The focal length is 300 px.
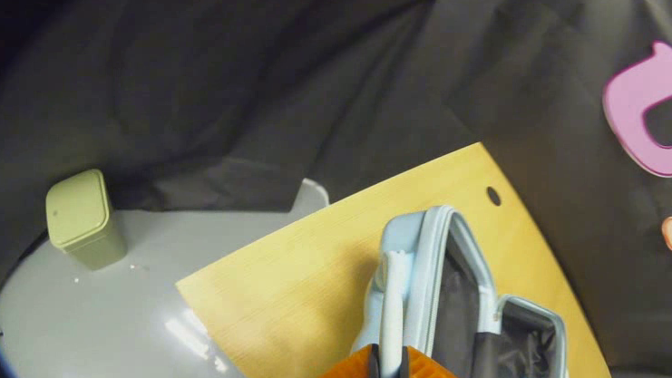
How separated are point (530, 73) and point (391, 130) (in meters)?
0.481

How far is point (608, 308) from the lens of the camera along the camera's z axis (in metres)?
0.485

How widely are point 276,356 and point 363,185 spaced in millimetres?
931

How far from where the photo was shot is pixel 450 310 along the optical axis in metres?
0.287

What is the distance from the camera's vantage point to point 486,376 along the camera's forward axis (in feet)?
0.788

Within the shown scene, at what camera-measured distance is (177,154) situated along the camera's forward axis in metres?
0.733

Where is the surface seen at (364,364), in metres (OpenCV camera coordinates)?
(0.009, 0.087, 0.105)

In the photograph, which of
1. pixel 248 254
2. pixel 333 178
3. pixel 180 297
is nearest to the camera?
pixel 248 254

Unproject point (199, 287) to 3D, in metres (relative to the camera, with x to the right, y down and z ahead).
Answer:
(-0.137, 0.099, 0.245)

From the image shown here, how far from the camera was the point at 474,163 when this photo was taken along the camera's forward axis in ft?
2.156

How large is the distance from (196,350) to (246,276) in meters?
0.670

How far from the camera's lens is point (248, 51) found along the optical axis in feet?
1.703

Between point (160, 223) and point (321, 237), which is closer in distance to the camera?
point (321, 237)

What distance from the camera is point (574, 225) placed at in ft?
1.830

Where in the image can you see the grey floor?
(124,373)

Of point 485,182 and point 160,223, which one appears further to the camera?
point 160,223

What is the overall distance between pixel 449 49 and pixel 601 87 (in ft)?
1.333

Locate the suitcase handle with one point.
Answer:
(393,319)

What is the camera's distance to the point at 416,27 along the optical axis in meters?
0.659
